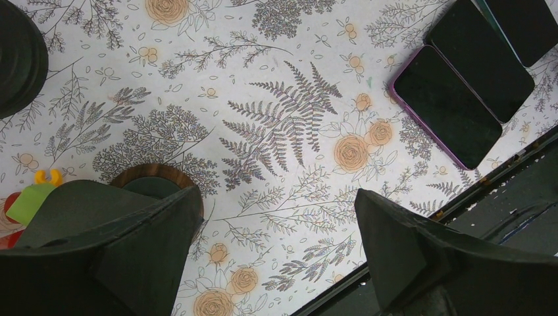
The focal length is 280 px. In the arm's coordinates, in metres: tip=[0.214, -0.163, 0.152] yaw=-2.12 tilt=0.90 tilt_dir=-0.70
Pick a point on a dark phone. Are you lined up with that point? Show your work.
Dark phone: at (522, 18)
Going straight down, the gripper lands at: (251, 180)
Offset right in the picture ≈ 0.318 m
Offset up in the picture ≈ 0.193 m
Picture right, in the arm's axes = (cos(yaw), sin(yaw)) = (cos(-2.12), sin(-2.12)) = (-0.522, -0.853)
Picture up, in the arm's axes = (-sin(yaw), cos(yaw)) = (0.853, -0.522)
Move = offset right * picture right + offset up * picture up = 0.318 * (-0.522, -0.853) + 0.193 * (0.853, -0.522) = (-0.001, -0.372) m
Goal = tip + move = (0.214, -0.163) + (-0.001, -0.372) = (0.213, -0.535) m
Distance to move = sqrt((-0.001)^2 + (-0.372)^2) = 0.372 m
Lined up (within 0.02 m)? 0.372 >= 0.02, so no
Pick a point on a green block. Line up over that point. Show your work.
Green block: at (24, 209)
Going straight down, the gripper lands at: (251, 180)
Offset right in the picture ≈ -0.168 m
Offset up in the picture ≈ -0.016 m
Picture right, in the arm's axes = (cos(yaw), sin(yaw)) = (cos(-2.12), sin(-2.12)) = (-0.522, -0.853)
Picture up, in the arm's axes = (-sin(yaw), cos(yaw)) = (0.853, -0.522)
Move = offset right * picture right + offset up * picture up = -0.168 * (-0.522, -0.853) + (-0.016) * (0.853, -0.522) = (0.074, 0.152) m
Goal = tip + move = (0.214, -0.163) + (0.074, 0.152) = (0.288, -0.011) m
Distance to move = sqrt(0.074^2 + 0.152^2) = 0.169 m
Lined up before moving (within 0.02 m)? 0.169 >= 0.02, so no
